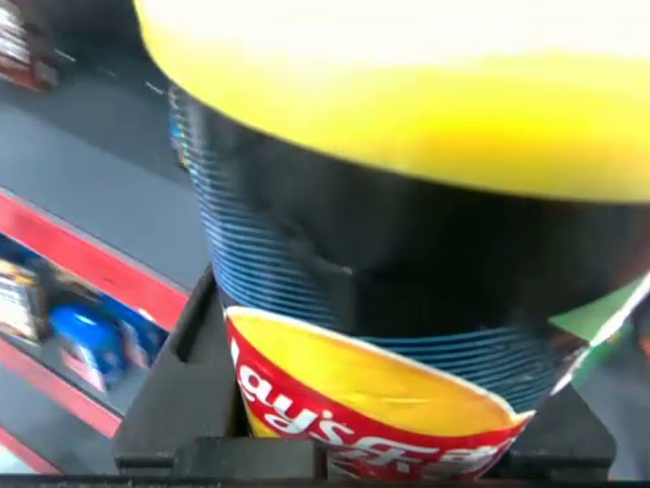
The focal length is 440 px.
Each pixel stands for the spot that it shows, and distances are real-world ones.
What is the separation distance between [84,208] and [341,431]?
473mm

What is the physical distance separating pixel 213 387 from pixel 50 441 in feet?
3.917

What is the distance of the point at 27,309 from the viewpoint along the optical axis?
28.00 inches

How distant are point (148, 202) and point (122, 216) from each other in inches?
1.22

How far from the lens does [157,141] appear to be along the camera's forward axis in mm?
557

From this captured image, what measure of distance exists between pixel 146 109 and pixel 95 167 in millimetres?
143

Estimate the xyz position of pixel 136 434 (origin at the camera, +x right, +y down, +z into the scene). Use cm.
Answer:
(-3.0, 3.0, 6.9)

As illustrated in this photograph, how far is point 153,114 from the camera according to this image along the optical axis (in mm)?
602

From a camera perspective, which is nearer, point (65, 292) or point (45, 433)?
point (65, 292)

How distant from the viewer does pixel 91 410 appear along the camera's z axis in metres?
0.721

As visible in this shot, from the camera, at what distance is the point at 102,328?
0.665 m

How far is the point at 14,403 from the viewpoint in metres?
1.056

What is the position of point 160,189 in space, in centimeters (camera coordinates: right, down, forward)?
(-18.5, -6.2, 49.0)

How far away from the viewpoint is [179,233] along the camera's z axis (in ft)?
1.448

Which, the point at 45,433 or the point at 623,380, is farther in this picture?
the point at 45,433

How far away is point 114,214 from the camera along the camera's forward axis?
0.452 metres

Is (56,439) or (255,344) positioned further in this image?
(56,439)
